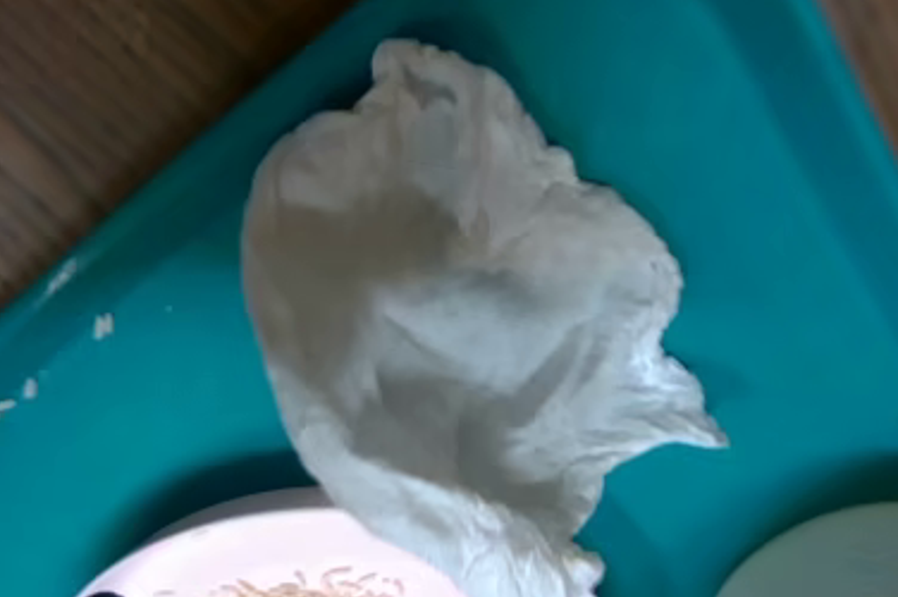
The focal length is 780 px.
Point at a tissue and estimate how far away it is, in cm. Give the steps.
Position in the image: (462, 278)
Edges: (320, 480), (610, 190)
Size in pixels = sqrt((610 - 320)^2 + (480 - 190)^2) = 410 px
True size: about 9.1 cm
Distance = focal length * true size / size in pixels = 780 * 9.1 / 410 = 17.3 cm
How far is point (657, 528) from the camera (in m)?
0.234
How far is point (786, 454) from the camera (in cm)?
22.1
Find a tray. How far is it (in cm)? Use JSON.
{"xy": [653, 34], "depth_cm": 16.2}
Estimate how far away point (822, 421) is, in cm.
21.5
